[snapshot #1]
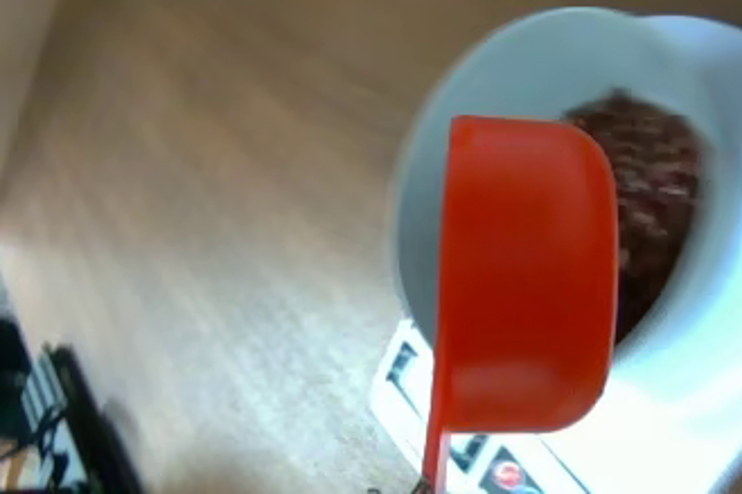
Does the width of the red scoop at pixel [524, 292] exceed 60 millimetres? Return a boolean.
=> false
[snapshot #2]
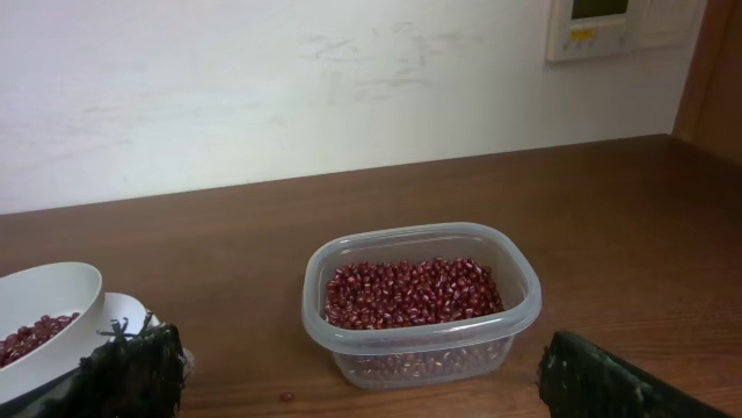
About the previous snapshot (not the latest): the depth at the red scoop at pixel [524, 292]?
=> about 101 millimetres
